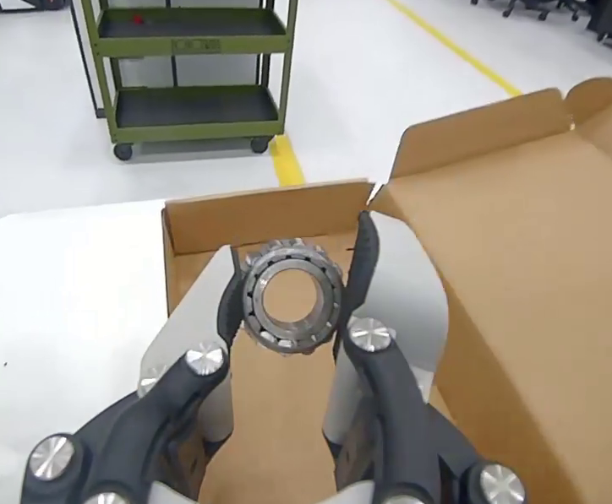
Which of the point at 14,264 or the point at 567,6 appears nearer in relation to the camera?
the point at 14,264

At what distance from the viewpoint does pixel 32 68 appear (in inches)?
76.05

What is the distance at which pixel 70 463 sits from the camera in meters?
0.067

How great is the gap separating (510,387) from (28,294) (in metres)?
0.417

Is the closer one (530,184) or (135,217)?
(530,184)

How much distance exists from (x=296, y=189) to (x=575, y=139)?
28.1cm

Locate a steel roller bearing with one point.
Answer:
(292, 306)

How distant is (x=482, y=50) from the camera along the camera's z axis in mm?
2536

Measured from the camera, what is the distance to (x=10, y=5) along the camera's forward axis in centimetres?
247.2

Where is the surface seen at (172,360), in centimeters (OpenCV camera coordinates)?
(-2.9, 2.3, 8.6)

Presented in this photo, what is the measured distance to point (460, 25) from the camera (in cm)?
283.4

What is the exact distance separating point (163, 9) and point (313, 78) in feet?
2.822

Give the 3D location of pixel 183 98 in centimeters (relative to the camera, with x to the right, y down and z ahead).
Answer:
(-49.6, -60.6, 154.7)

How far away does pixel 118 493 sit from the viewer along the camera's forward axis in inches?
2.33

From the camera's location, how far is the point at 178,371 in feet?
0.266

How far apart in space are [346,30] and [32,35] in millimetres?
1925

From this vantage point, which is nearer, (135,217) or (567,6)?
(135,217)

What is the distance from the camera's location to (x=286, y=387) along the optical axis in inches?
12.74
